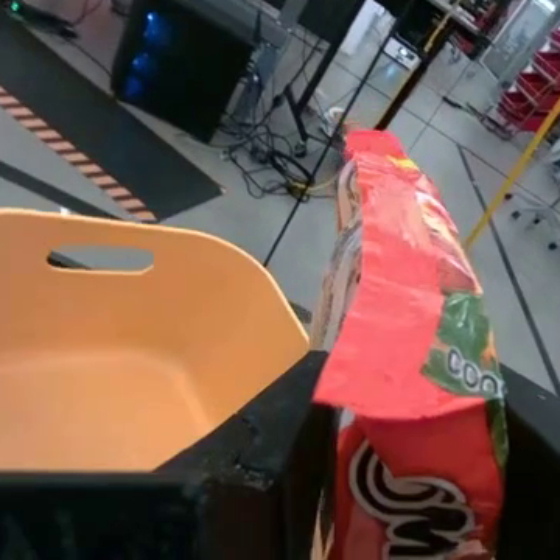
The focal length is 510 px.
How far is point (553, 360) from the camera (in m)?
2.588
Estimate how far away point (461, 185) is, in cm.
378.9
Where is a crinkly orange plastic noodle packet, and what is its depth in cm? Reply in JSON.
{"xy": [413, 380], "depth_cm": 6.7}
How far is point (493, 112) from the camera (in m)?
5.552
